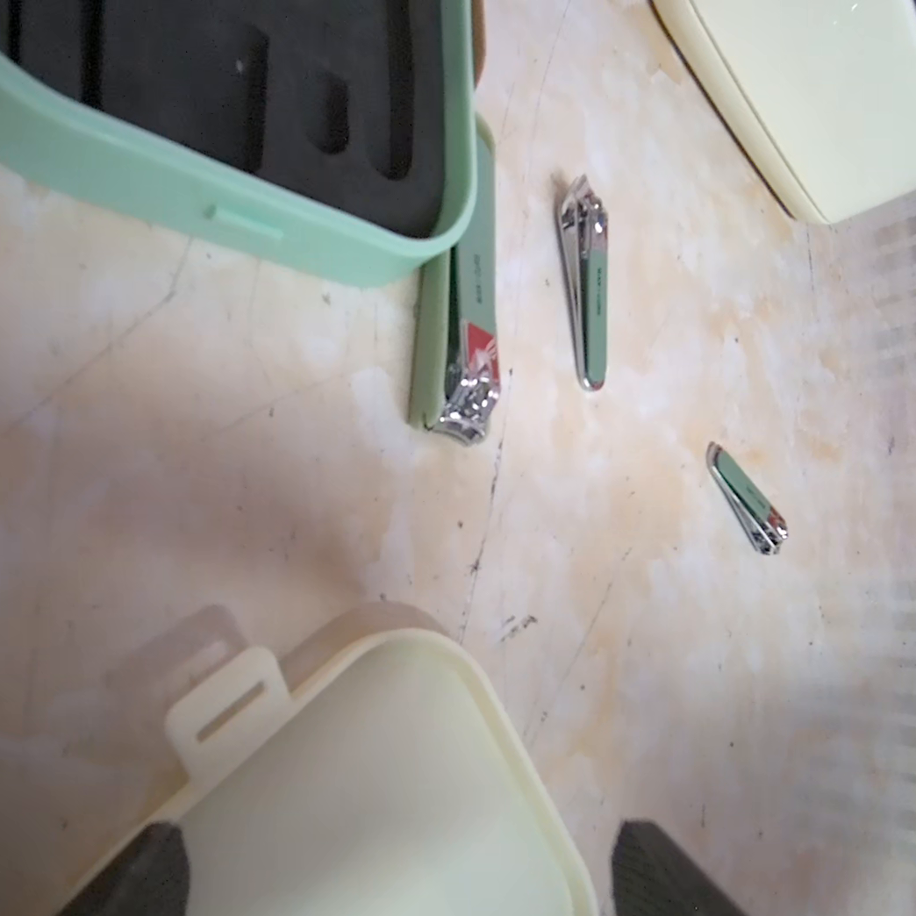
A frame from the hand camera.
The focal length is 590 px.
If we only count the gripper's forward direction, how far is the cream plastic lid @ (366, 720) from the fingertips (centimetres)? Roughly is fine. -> 3
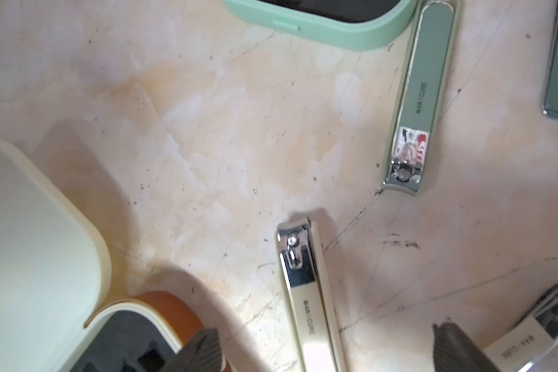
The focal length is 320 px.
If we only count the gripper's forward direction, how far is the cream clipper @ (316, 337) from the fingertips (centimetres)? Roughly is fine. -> 3
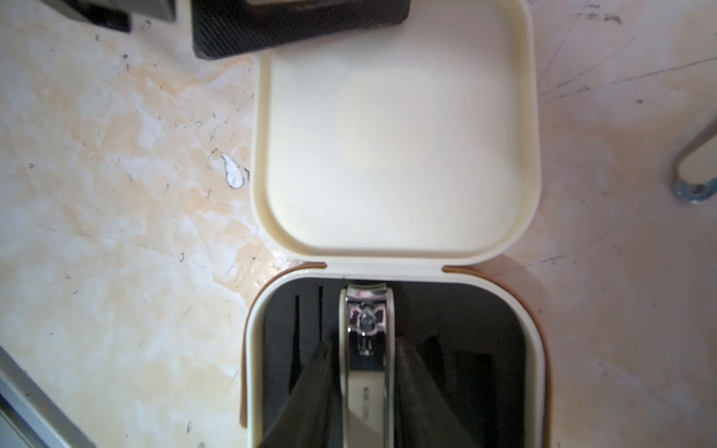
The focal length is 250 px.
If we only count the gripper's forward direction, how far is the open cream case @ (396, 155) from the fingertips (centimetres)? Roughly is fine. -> 4
